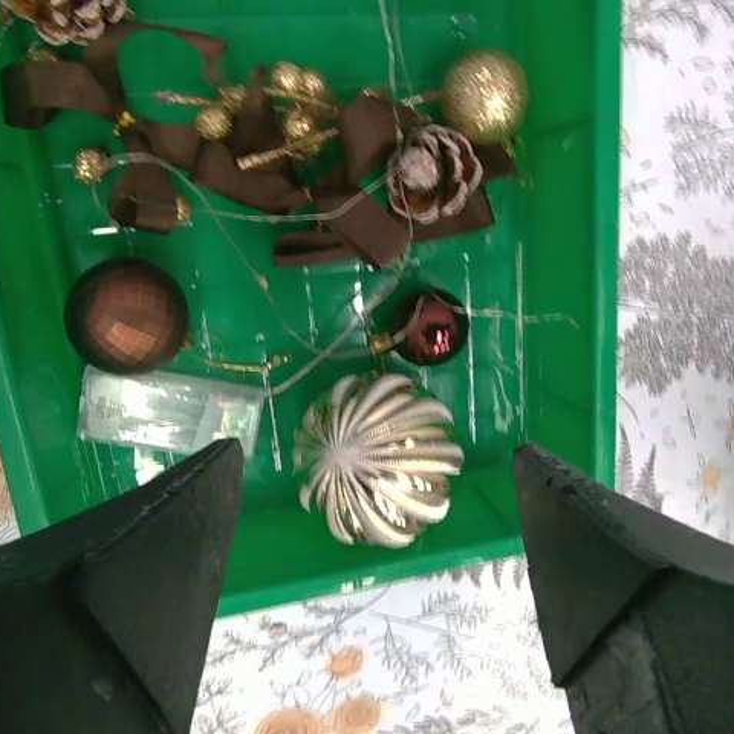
[request] Give me the position of the pinecone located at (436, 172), taking the gripper's closed fingertip point as the reference, in centimetres along the camera axes (x right, y down, z forward).
[reply] (2.4, -10.2, 9.7)
